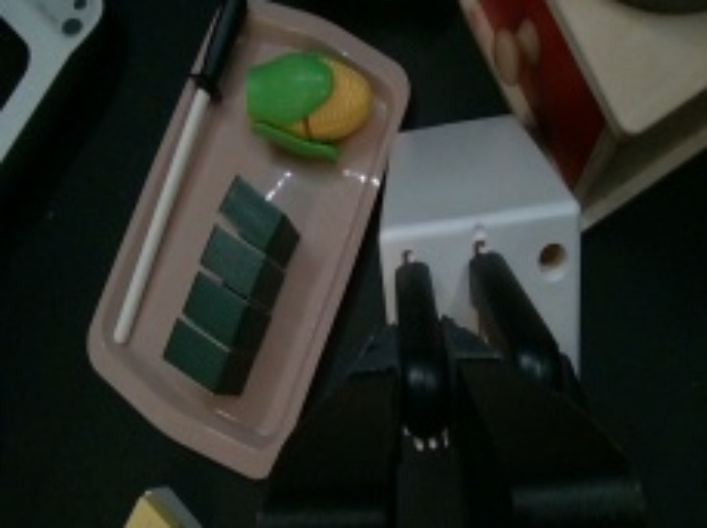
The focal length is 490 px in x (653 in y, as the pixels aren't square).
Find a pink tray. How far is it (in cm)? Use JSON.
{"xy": [331, 205], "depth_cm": 31.1}
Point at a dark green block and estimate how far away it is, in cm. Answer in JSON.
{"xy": [257, 220], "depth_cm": 27.6}
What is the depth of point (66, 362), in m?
0.323
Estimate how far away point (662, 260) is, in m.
0.292
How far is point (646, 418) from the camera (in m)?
0.280
